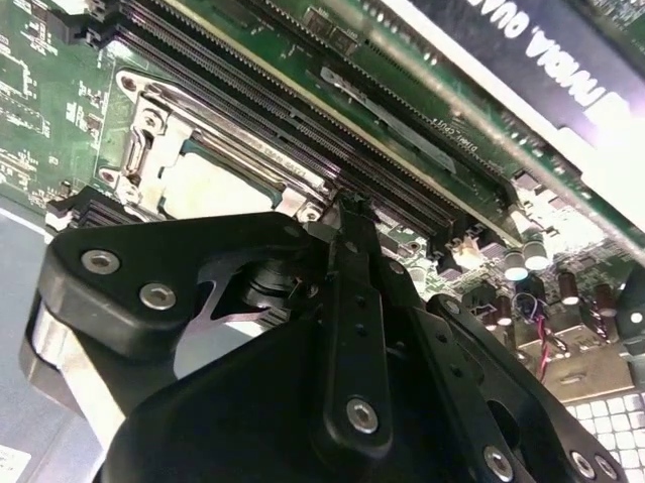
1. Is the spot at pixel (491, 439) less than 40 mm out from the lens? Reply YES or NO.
NO
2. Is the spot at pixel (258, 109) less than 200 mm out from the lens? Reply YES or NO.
YES
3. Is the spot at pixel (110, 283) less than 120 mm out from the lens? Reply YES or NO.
YES
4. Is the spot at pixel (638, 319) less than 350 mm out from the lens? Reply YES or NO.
YES
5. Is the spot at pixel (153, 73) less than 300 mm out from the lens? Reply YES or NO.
YES
